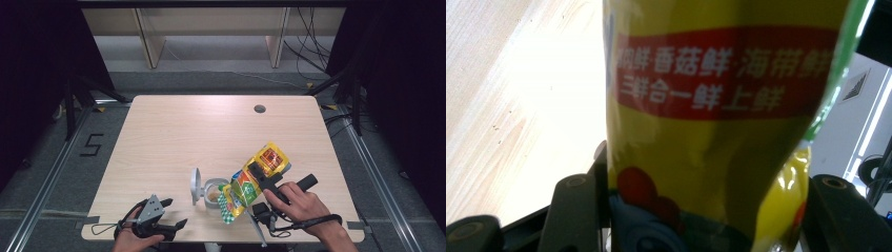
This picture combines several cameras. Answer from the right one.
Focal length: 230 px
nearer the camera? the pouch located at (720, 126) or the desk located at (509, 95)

The pouch is in front.

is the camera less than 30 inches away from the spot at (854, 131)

nope

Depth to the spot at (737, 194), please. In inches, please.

It's about 2.2 inches away.

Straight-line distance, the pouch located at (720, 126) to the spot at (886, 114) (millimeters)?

About 1718 millimeters apart.

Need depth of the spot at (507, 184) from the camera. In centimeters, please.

About 27.4 centimeters from the camera.

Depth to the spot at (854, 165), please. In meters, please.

Estimated at 1.308 meters.

